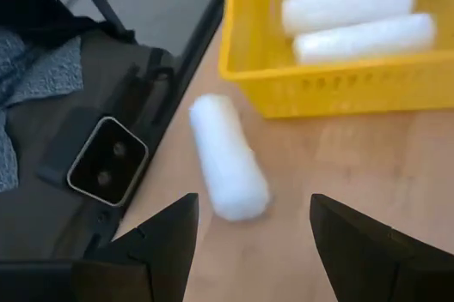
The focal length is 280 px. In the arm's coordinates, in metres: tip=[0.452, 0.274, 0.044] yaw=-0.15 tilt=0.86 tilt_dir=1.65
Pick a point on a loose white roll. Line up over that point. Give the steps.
Loose white roll: pixel (229, 167)
Spot straight below the gripper: (276, 231)
Offset right in the picture ≈ -0.021 m
Offset up in the picture ≈ 0.030 m
Picture right, in the arm's axes = (cos(yaw), sin(yaw)) = (cos(-0.15), sin(-0.15)) = (0.989, -0.149)
Picture up, in the arm's axes = (-sin(yaw), cos(yaw)) = (0.149, 0.989)
Move = offset right × picture right + offset up × picture up = -0.021 × (0.989, -0.149) + 0.030 × (0.149, 0.989) = (-0.016, 0.033) m
New position = tip + move = (0.452, 0.274) + (-0.016, 0.033) = (0.436, 0.307) m
Length of the move = √((-0.016)² + 0.033²) = 0.037 m
Already lined up (within 0.02 m)? 0.037 ≥ 0.02, so no
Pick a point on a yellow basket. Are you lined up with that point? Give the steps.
Yellow basket: pixel (348, 81)
Spot straight below the gripper: (276, 231)
Offset right in the picture ≈ 0.044 m
Offset up in the picture ≈ 0.061 m
Picture right, in the arm's axes = (cos(yaw), sin(yaw)) = (cos(-0.15), sin(-0.15)) = (0.989, -0.149)
Picture up, in the arm's axes = (-sin(yaw), cos(yaw)) = (0.149, 0.989)
Move = offset right × picture right + offset up × picture up = 0.044 × (0.989, -0.149) + 0.061 × (0.149, 0.989) = (0.053, 0.054) m
New position = tip + move = (0.452, 0.274) + (0.053, 0.054) = (0.505, 0.328) m
Length of the move = √(0.053² + 0.054²) = 0.076 m
Lined up (within 0.02 m)? 0.076 ≥ 0.02, so no
